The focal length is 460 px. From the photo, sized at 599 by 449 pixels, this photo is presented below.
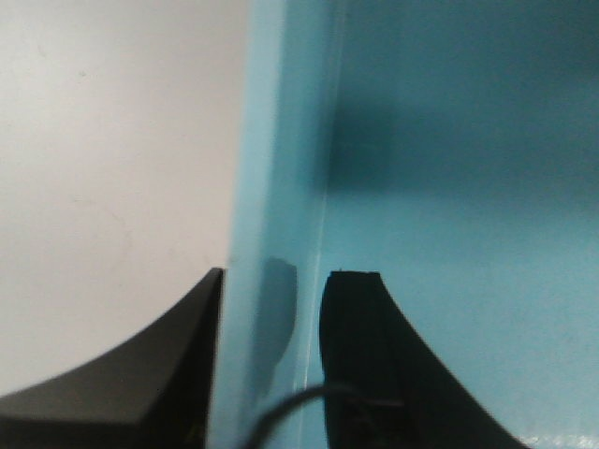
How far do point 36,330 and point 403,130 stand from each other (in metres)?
0.184

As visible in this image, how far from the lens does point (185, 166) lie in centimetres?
20.2

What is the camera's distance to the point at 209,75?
0.196 m

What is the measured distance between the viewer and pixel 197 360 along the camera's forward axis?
0.257ft

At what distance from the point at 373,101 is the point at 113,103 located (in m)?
0.110

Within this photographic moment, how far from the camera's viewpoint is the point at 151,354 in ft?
0.239

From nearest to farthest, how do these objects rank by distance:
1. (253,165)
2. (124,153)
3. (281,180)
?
1. (281,180)
2. (253,165)
3. (124,153)

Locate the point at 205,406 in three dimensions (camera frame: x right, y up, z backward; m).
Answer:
(-0.015, -0.036, -0.081)

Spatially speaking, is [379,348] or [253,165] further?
[253,165]

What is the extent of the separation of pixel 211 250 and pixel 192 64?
8.0cm

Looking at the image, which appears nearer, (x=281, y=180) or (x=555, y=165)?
(x=281, y=180)

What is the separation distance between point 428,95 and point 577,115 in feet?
0.180

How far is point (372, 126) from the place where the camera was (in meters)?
0.180

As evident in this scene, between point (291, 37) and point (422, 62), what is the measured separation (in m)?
0.069

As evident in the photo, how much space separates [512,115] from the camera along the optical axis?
17.5cm

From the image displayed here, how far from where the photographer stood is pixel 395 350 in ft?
0.265

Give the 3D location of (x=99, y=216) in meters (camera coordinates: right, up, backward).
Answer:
(-0.084, -0.006, -0.205)

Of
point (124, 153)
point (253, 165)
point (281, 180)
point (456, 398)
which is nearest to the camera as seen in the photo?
point (456, 398)

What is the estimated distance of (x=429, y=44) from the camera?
0.571 feet

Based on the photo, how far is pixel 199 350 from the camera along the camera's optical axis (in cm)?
8.1

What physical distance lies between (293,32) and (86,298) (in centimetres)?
15.2

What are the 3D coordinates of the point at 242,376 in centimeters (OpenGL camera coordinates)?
(-0.8, -2.9, -7.7)

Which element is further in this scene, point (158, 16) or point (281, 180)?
point (158, 16)
